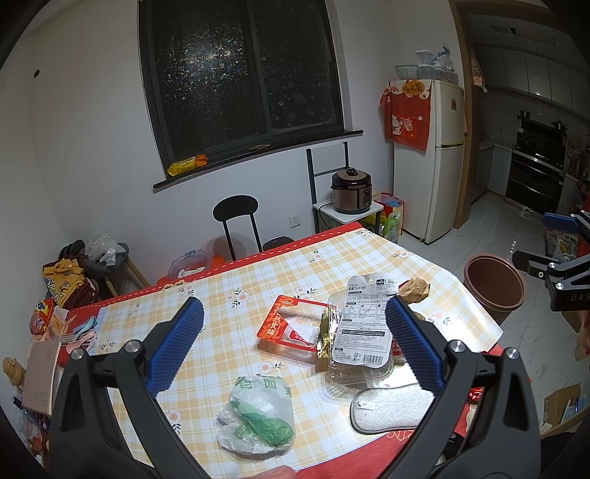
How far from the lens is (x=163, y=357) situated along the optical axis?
2.69 inches

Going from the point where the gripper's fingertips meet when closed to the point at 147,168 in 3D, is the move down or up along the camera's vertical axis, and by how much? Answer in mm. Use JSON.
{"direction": "up", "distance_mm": 431}

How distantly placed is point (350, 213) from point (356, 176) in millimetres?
256

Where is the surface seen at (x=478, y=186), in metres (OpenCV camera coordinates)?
(2.341, -0.640, 2.159)

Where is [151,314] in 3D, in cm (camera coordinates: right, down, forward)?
(-44.4, 24.0, 56.6)

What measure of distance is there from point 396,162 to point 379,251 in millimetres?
1432

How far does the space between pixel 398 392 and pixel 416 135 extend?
1.717 meters

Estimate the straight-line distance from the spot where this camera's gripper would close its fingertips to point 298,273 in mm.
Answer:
532

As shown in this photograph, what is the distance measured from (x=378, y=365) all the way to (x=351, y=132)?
1727mm

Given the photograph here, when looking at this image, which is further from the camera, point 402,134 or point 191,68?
point 402,134

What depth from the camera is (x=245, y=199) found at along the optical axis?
116.8 centimetres

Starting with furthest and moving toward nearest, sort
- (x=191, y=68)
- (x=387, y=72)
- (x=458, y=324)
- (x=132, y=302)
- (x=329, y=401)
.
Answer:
(x=387, y=72), (x=191, y=68), (x=132, y=302), (x=458, y=324), (x=329, y=401)

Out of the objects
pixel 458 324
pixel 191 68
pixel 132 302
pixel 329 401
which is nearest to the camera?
pixel 329 401

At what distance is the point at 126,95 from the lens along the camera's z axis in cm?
82.4

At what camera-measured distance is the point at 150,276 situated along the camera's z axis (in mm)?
1332

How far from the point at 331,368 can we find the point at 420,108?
173.6 centimetres

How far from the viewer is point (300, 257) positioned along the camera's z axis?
0.720 metres

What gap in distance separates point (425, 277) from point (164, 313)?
746mm

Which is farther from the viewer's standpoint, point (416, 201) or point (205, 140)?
point (416, 201)

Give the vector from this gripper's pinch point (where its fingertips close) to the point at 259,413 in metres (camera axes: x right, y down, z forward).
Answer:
(-0.053, 0.233, 0.132)

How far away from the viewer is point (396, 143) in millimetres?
1662

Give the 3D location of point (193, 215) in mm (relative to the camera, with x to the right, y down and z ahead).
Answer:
(-648, -131, 1347)

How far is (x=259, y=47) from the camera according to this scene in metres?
1.152

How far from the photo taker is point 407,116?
1429mm

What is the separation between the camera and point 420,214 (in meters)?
1.725

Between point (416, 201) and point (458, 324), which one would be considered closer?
point (458, 324)

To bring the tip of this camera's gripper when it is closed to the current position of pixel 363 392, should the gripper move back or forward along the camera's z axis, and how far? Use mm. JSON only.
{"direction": "forward", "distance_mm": 196}
